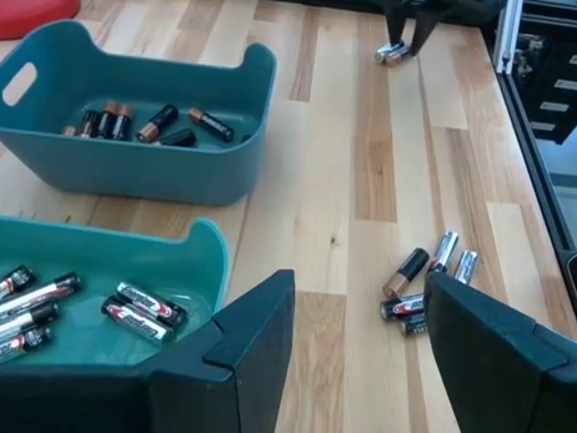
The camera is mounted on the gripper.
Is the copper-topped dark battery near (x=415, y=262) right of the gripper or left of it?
Right.
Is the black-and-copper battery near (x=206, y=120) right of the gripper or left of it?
Left.
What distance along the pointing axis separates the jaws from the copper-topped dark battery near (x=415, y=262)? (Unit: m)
0.194 meters.
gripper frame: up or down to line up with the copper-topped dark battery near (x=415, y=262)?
Down.
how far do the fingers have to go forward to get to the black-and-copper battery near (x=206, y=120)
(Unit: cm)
30.1 centimeters.
